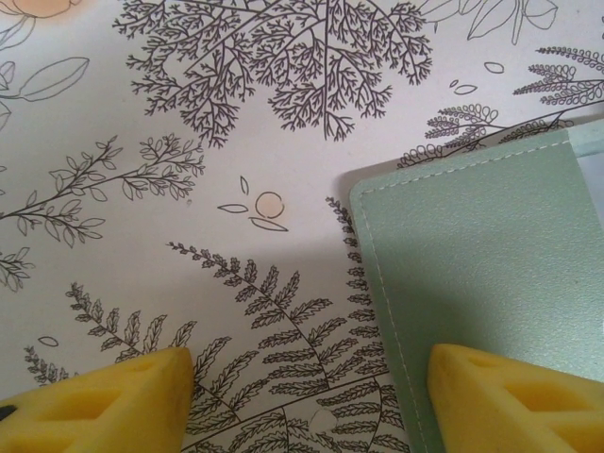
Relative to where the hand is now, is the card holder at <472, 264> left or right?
Right!
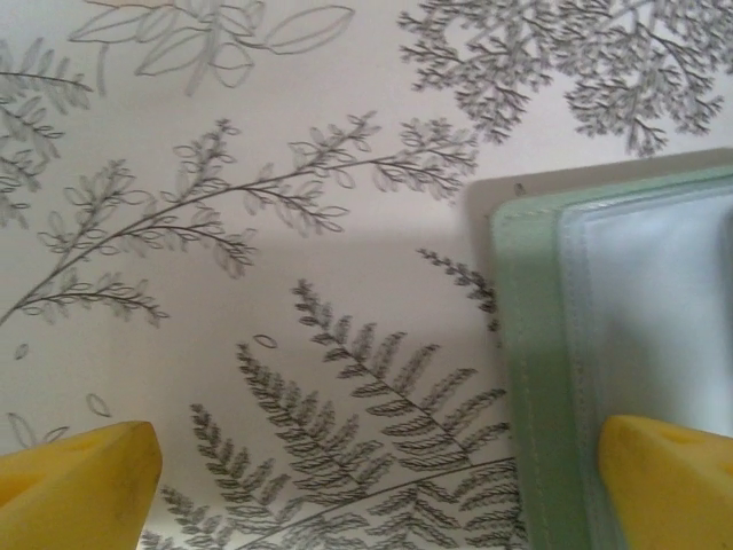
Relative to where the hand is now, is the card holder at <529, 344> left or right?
Right!
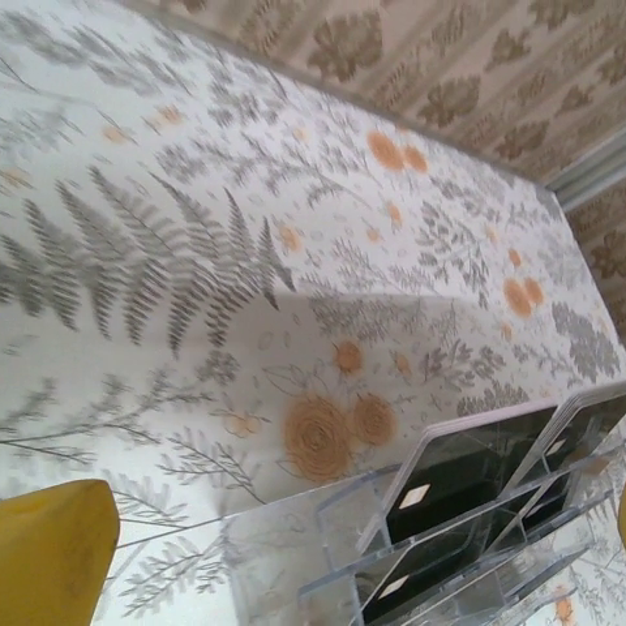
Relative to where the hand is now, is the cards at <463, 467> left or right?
Right!
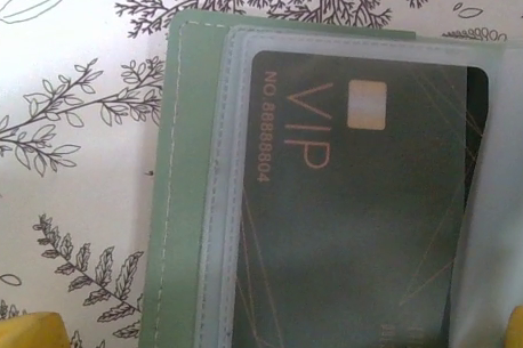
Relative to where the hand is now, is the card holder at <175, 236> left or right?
Left!
